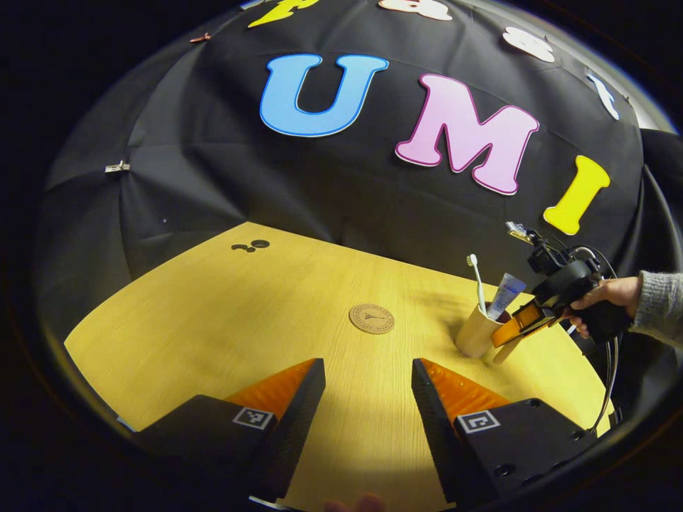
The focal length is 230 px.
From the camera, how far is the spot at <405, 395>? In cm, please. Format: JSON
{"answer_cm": 25}
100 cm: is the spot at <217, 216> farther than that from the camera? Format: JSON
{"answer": false}
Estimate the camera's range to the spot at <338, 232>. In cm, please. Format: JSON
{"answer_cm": 68}
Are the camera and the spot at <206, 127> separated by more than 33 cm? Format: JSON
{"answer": true}
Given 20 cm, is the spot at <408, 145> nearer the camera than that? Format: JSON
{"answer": false}
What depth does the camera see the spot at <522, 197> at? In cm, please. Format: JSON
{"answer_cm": 47}
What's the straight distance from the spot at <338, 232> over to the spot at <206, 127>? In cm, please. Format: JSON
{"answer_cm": 59}
